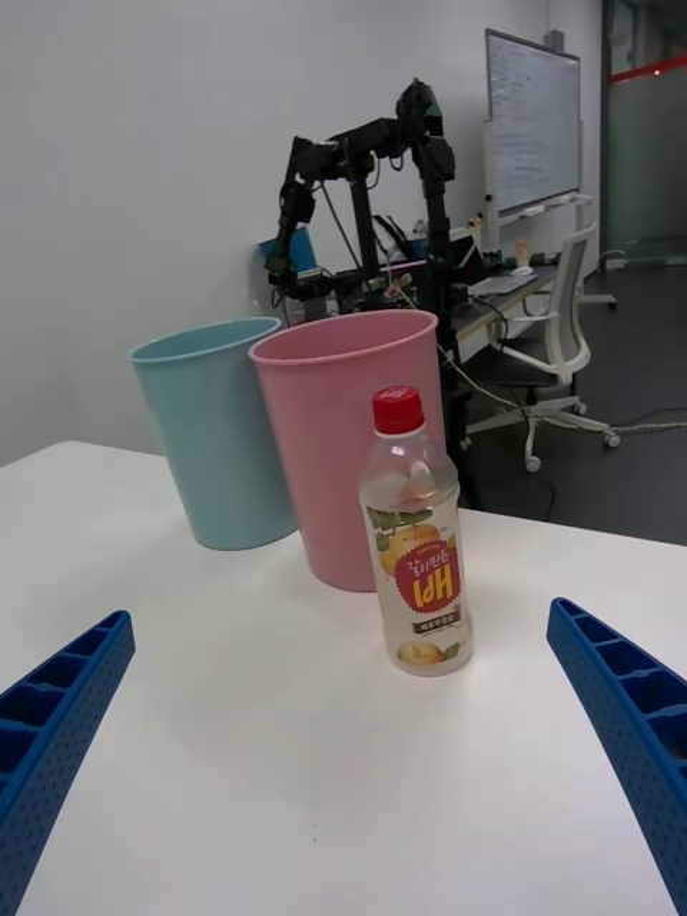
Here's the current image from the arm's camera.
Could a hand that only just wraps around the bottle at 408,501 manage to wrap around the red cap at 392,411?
yes

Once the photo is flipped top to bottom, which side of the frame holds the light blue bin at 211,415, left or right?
left

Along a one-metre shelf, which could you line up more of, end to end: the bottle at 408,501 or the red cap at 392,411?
the red cap

